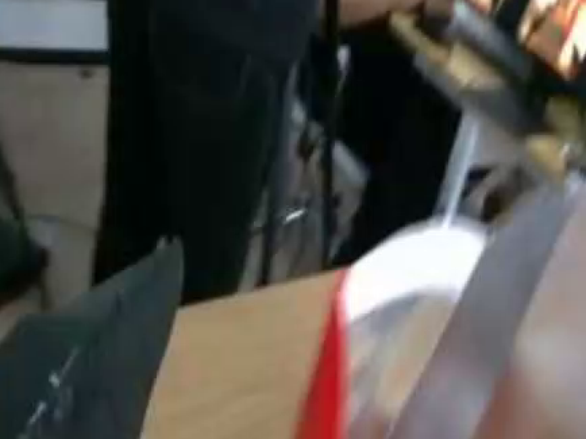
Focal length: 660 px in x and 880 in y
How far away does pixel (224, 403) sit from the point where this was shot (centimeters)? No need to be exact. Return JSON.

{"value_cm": 61}

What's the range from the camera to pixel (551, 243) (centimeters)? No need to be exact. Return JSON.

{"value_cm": 40}

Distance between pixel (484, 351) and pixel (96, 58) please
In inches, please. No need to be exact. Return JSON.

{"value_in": 103}

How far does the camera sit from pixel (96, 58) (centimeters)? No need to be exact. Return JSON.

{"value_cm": 280}

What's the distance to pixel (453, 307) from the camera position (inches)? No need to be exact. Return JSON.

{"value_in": 14}

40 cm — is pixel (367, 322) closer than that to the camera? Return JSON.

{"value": true}

